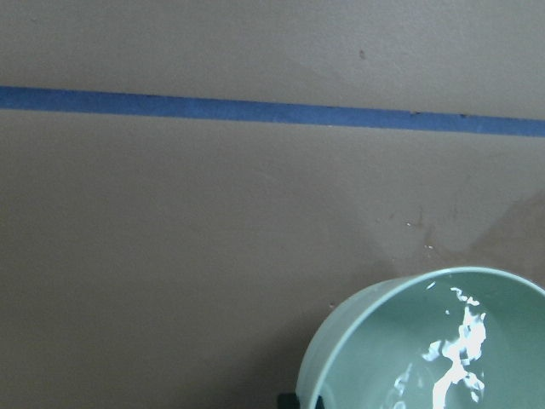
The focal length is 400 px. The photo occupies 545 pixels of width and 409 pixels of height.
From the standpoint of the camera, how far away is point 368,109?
205 millimetres

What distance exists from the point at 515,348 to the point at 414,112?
0.415 ft

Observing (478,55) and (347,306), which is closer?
(347,306)

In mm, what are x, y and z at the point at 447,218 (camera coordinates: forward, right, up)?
(215, 95, -6)

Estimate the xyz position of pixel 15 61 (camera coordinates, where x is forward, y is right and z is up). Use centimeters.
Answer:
(17.1, -11.2, 6.3)

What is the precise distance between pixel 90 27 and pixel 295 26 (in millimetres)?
95

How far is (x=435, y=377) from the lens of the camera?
0.645ft

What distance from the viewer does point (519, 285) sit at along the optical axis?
0.176 meters

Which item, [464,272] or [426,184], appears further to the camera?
[426,184]

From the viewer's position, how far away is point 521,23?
225 mm

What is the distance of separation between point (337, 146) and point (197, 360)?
0.125 meters

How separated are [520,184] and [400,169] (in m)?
0.076

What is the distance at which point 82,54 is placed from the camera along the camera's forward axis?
177 mm

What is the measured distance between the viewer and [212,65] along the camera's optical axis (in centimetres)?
18.9

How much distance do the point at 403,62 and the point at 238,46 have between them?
8.8 centimetres

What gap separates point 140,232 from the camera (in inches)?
7.17

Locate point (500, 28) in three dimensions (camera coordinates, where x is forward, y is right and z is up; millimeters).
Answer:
(222, 128, 100)

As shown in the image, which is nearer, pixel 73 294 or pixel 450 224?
pixel 73 294

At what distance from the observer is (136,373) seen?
18.1cm

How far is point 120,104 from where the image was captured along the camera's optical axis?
181 mm

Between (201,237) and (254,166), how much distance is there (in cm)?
4.2
